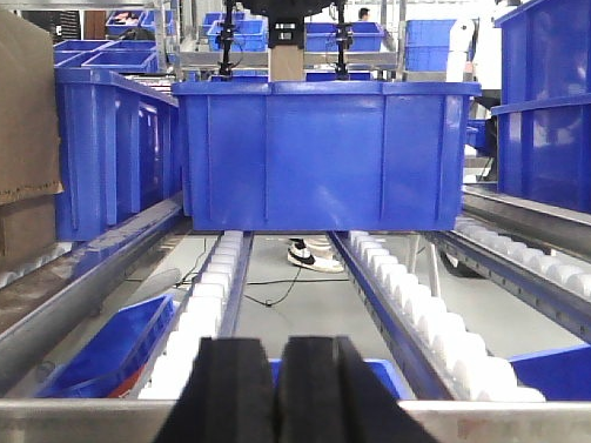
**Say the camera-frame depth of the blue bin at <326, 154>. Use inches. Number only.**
26.5

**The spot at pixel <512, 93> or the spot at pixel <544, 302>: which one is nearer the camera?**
spot at pixel <544, 302>

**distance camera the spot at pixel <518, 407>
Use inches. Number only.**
8.1

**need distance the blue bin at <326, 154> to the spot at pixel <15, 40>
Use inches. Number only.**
13.6

